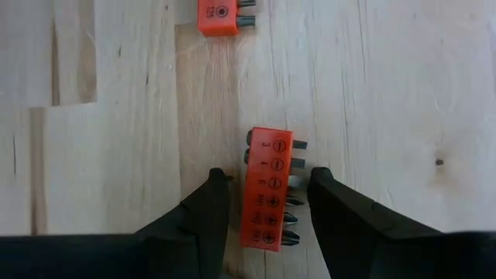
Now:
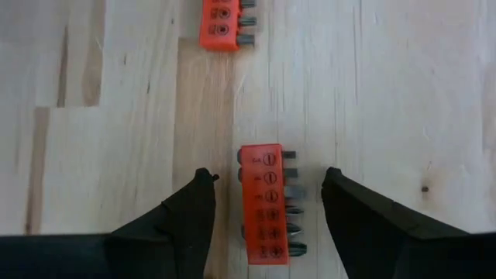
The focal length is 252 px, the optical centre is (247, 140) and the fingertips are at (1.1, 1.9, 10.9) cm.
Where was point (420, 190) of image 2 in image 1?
[434, 163]
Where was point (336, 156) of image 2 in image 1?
[347, 134]
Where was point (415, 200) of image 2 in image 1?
[428, 175]
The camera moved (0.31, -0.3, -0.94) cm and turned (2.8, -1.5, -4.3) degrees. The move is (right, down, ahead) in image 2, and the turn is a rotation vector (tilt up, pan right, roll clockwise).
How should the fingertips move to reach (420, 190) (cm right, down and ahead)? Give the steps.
In image 1: (434, 163)
Lens distortion: small
Corrected for the turn = (434, 163) rotated by (-2.8, 1.5, 4.3) degrees = (443, 191)
Parallax in x = 443 - 420 = 23 px
Pixels from centre = 443 - 247 = 196 px
Depth = (focal length × move right - pixels from centre × move ahead) / parallax = (252 × 0.31 - 196 × (-0.94)) / 23 = (78.12 - (-184.24)) / 23 = 262.36 / 23 = 11.4 cm
Right of the camera = (x - centre x) × depth / focal length = (420 - 247) × 11.4 / 252 = 7.8 cm
Down from the camera = (y - centre y) × depth / focal length = (190 - 140) × 11.4 / 252 = 2.3 cm
From the fingertips = (right, down, depth) - fingertips = (7.8, 2.3, 11.4) - (1.1, 1.9, 10.9) = (6.7, 0.4, 0.5) cm
Would closing now pinch that exact spot? no
